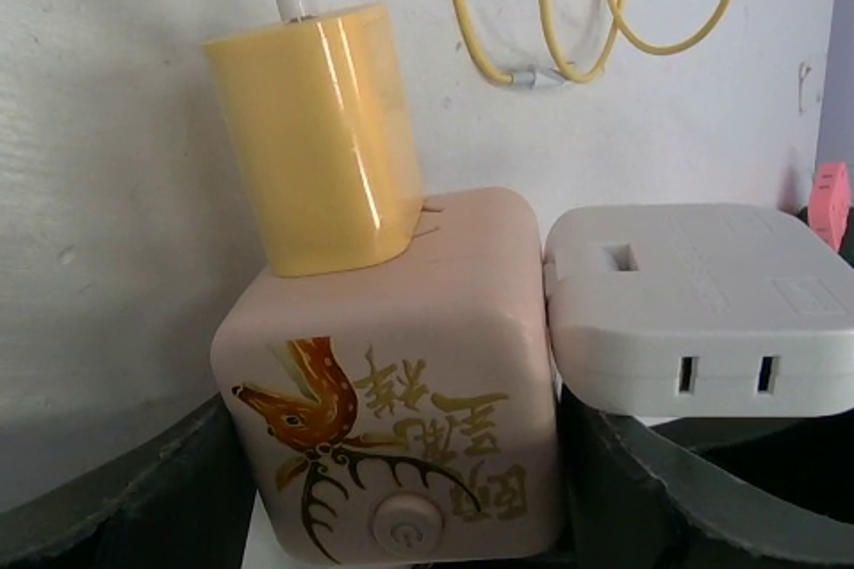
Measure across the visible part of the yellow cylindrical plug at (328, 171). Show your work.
True span: about 4.3 cm
Endpoints: (294, 21), (351, 268)
Apparent span = sqrt((351 - 294)^2 + (268 - 21)^2) = 253 px
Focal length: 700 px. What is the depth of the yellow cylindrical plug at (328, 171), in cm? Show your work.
Depth = focal length * true span / apparent span = 700 * 4.3 / 253 = 11.9 cm
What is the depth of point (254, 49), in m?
0.112
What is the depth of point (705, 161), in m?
0.405
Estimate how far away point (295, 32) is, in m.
0.111
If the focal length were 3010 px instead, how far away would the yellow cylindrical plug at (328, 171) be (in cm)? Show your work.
Depth = focal length * true span / apparent span = 3010 * 4.3 / 253 = 51.2 cm
